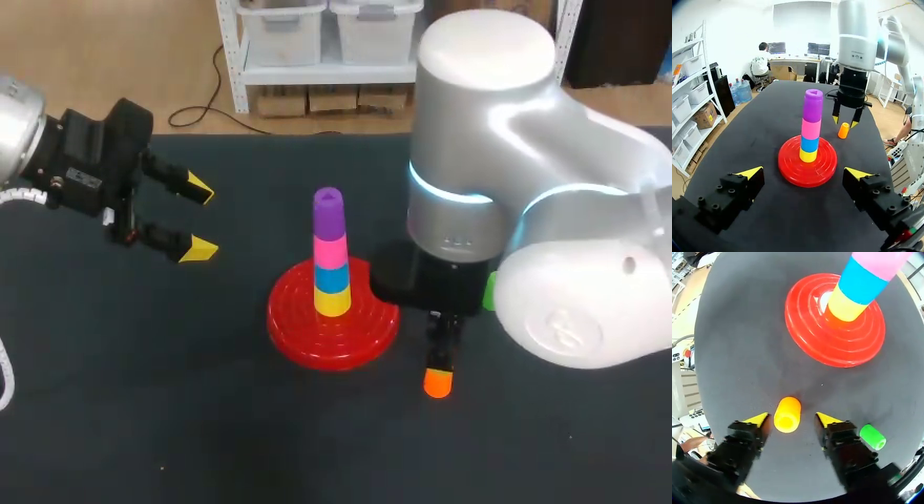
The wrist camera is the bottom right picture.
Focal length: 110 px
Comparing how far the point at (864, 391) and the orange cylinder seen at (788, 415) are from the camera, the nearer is the orange cylinder seen at (788, 415).
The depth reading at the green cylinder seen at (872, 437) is one hundred twenty-seven millimetres.
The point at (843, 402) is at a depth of one hundred fifty-nine millimetres.
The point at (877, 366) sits one hundred fifty-five millimetres from the camera.
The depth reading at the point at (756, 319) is one hundred fifty-two millimetres.
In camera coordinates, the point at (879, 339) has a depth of one hundred thirty millimetres.
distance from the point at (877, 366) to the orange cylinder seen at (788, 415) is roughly one hundred sixty-five millimetres
